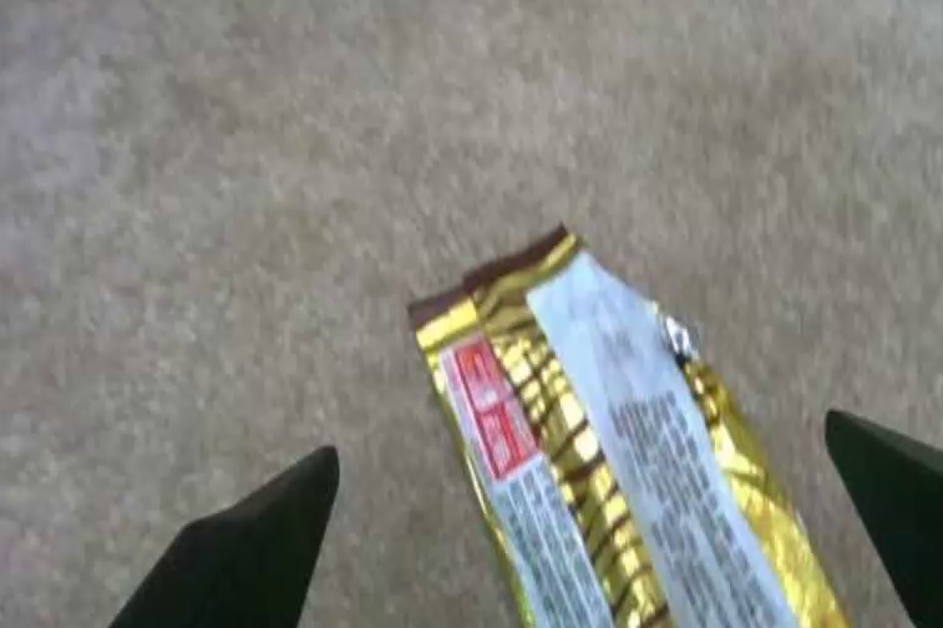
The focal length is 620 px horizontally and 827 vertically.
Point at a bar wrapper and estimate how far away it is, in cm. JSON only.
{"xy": [635, 533], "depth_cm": 14.9}
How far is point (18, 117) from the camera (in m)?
0.197
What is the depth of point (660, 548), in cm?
14.8
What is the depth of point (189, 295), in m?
0.174
